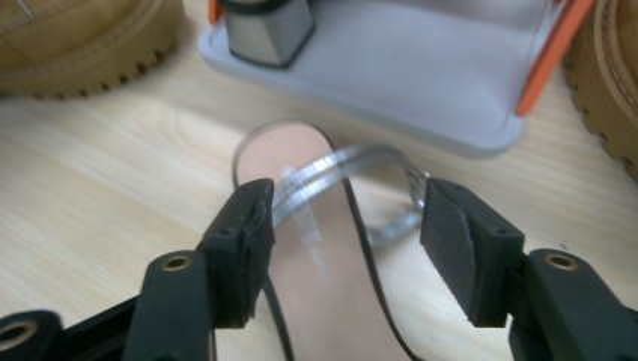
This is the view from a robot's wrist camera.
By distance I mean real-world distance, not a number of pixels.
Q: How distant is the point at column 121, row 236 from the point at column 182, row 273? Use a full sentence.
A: The straight-line distance between the point at column 182, row 273 and the point at column 121, row 236 is 0.170 metres.
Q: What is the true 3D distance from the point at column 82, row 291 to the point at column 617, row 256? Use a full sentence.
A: From the point at column 82, row 291 to the point at column 617, row 256 it is 0.291 metres.
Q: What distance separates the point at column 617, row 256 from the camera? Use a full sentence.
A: The point at column 617, row 256 is at a depth of 0.163 metres.
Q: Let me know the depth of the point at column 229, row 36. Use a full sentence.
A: The distance from the camera to the point at column 229, row 36 is 0.225 metres.
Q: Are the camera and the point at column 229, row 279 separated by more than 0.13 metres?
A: no
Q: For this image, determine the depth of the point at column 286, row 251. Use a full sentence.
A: From the viewpoint of this photo, the point at column 286, row 251 is 0.141 metres away.
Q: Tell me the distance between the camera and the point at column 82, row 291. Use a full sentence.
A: The scene depth at the point at column 82, row 291 is 0.191 metres.
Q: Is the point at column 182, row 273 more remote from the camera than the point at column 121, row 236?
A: no
